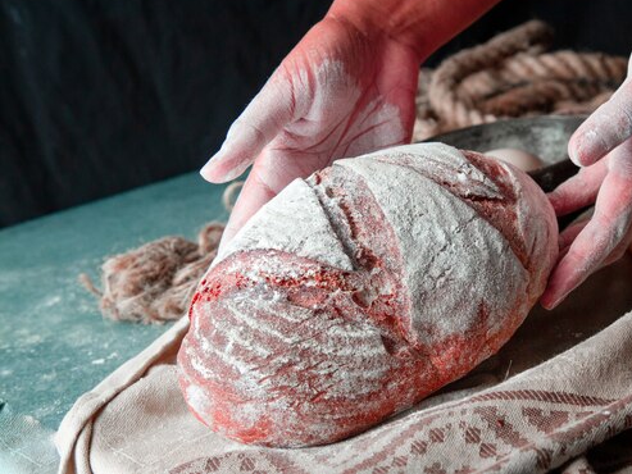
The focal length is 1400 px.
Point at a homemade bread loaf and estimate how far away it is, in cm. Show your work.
Position in the image: (363, 292)
Opposite edges: (186, 400), (540, 190)
Span in pixels = √((540 − 186)² + (400 − 190)²) = 412 px
True span ≈ 20.2 cm
Distance = focal length × true span / span in pixels = 1400 × 20.2 / 412 = 68.6 cm
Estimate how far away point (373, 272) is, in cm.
68.9
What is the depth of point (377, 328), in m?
0.680
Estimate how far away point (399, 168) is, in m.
0.721
